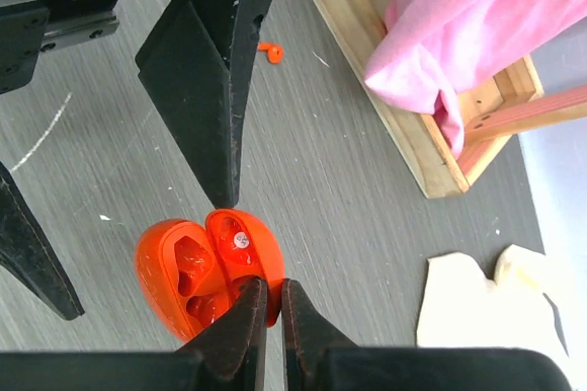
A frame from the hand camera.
- From the wrist camera view, is the pink cloth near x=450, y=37 on the gripper's left side?
- no
- Distance of the orange charging case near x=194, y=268 from the lens? Answer in inches.
- Somewhere near 5.4 in.
- To get my fingers lined up with the orange charging case, which way and how far do I move sideways? Answer in inches.
- 1.1 in left, approximately.
- How much does the wrist need to advance for the fingertips to be even with the earbud? Answer in inches.
- Around 11.6 in to go.
- Determine the axial distance between the fingertips and the pink cloth. Answer in inches.
- That'd be 13.4 in.
